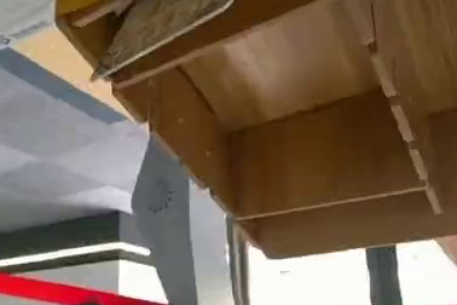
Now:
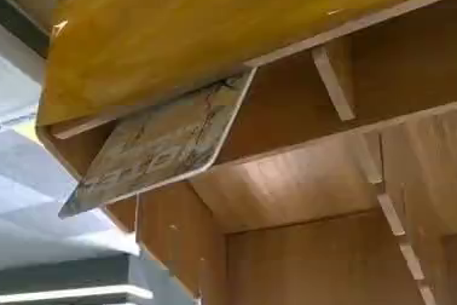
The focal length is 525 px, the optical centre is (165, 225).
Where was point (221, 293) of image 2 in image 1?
[227, 186]
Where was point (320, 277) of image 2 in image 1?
[319, 160]
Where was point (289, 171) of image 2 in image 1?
[285, 58]
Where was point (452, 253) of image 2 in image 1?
[438, 129]
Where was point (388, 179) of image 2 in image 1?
[379, 43]
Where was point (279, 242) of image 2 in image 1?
[279, 134]
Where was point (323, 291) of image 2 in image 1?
[322, 171]
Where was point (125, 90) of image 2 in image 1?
out of view
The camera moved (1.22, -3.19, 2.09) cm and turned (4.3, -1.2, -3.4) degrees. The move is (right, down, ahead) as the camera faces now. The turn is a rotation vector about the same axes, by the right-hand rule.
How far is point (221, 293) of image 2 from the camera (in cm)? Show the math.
Same point in image 1: (227, 186)
Lens distortion: small
Without the rotation = (227, 186) rotated by (-4.3, 1.2, 3.4) degrees = (239, 229)
Shift in y = 229 − 293 = -64 px
Pixels from centre = 229 − 225 = 4 px
Depth = (focal length × move down − pixels from centre × move ahead) ÷ shift = (525 × (-3.19) − 4 × 2.09) ÷ (-64) = (-1674.75 − 8.36) ÷ (-64) = -1683.11 ÷ (-64) = 26.3 cm
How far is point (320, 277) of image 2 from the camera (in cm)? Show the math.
Same point in image 1: (319, 160)
Lens distortion: small
Without the rotation = (319, 160) rotated by (-4.3, 1.2, 3.4) degrees = (333, 209)
Shift in y = 209 − 277 = -68 px
Pixels from centre = 209 − 225 = -16 px
Depth = (focal length × move down − pixels from centre × move ahead) ÷ shift = (525 × (-3.19) − (-16) × 2.09) ÷ (-68) = (-1674.75 − (-33.44)) ÷ (-68) = -1641.31 ÷ (-68) = 24.1 cm
